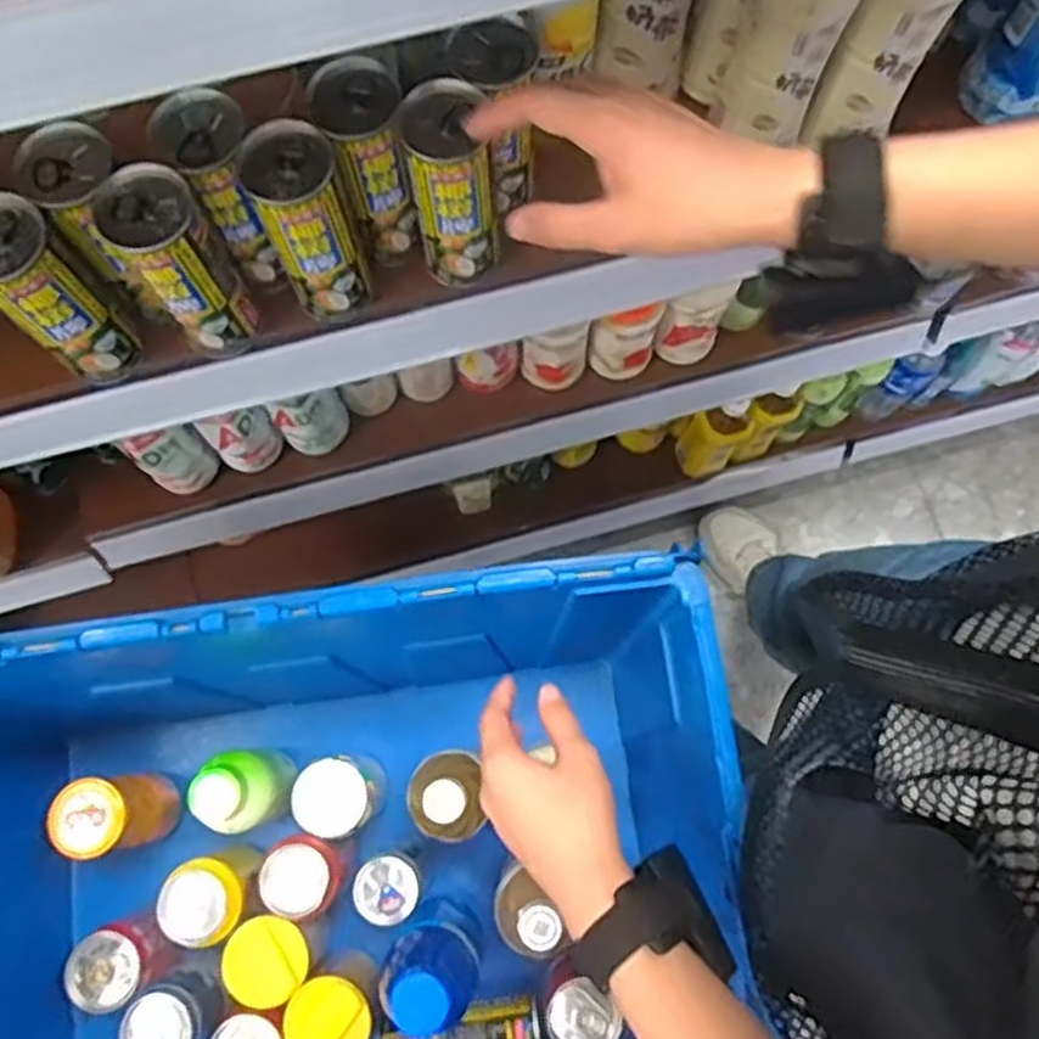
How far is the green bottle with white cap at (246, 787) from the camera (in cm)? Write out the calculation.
Edge pixels: (186, 792), (289, 792)
Physical size: about 8.6 cm
Size in pixels = 289 - 186 = 103 px
Focal length: about 890 px
Distance from the camera = focal length * physical size / size in pixels = 890 * 8.6 / 103 = 74.3 cm
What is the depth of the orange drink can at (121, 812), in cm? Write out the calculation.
Edge pixels: (45, 833), (180, 793)
Physical size: about 11.7 cm
Size in pixels = sqrt((180 - 45)^2 + (833 - 793)^2) = 141 px
Distance from the camera = focal length * physical size / size in pixels = 890 * 11.7 / 141 = 73.9 cm
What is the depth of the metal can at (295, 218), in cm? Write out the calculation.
Edge pixels: (264, 123), (357, 309)
Physical size: about 12.9 cm
Size in pixels = sqrt((357 - 264)^2 + (309 - 123)^2) = 208 px
Distance from the camera = focal length * physical size / size in pixels = 890 * 12.9 / 208 = 55.2 cm
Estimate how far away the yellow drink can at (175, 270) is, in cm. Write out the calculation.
Edge pixels: (118, 169), (225, 354)
Physical size: about 13.1 cm
Size in pixels = sqrt((225 - 118)^2 + (354 - 169)^2) = 214 px
Distance from the camera = focal length * physical size / size in pixels = 890 * 13.1 / 214 = 54.5 cm
